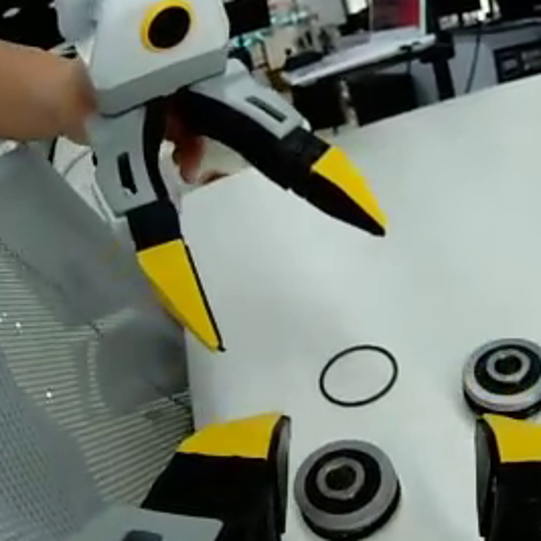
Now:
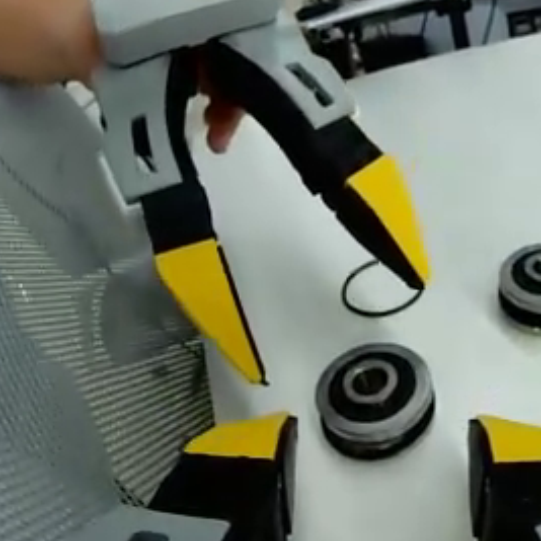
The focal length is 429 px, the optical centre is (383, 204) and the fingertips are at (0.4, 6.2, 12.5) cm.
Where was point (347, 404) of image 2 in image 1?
[322, 498]
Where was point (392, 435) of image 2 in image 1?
[365, 522]
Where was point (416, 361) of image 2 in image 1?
[381, 457]
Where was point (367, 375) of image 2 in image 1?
[338, 473]
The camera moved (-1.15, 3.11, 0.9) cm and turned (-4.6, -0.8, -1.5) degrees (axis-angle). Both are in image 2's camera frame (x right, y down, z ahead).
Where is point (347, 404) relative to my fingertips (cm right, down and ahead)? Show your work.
Same point in image 1: (322, 498)
Lens distortion: too large to triangulate
Estimated depth ≈ 13.4 cm
Right of the camera ≈ -1.2 cm
Down from the camera ≈ 6.8 cm
Offset = (right, down, depth) - fingertips = (-1.2, 6.8, 13.4) - (0.4, 6.2, 12.5) = (-1.6, 0.6, 0.9) cm
Would the fingertips close on that exact spot? maybe
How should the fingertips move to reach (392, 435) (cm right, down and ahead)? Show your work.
Same point in image 1: (365, 522)
Lens distortion: too large to triangulate
Estimated depth ≈ 12.4 cm
Right of the camera ≈ 0.3 cm
Down from the camera ≈ 7.4 cm
Offset = (right, down, depth) - fingertips = (0.3, 7.4, 12.4) - (0.4, 6.2, 12.5) = (-0.1, 1.2, -0.1) cm
Would the fingertips close on that exact spot? maybe
